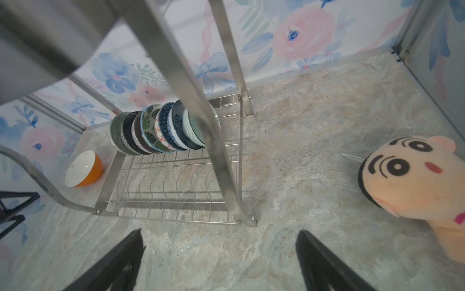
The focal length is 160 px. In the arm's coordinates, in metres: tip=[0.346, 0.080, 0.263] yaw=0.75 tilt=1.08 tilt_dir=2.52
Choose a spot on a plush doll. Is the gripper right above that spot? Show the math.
Plush doll: at (412, 175)
Going straight down, the gripper lands at: (266, 251)
Error right in the image ≈ 0.199 m
Error up in the image ≈ 0.071 m
Image right, in the arm's axes = (cos(yaw), sin(yaw)) = (cos(0.75), sin(0.75)) = (0.732, 0.682)
Image up, in the arm's axes = (-sin(yaw), cos(yaw)) = (-0.682, 0.732)
Move = error right × image right + error up × image up = 0.199 × (0.732, 0.682) + 0.071 × (-0.682, 0.732) = (0.097, 0.188) m
Target = tip + move = (0.346, 0.080) + (0.097, 0.188) = (0.443, 0.268) m
Distance to move = √(0.097² + 0.188²) = 0.212 m
Lined up (within 0.02 m)? 0.212 ≥ 0.02, so no
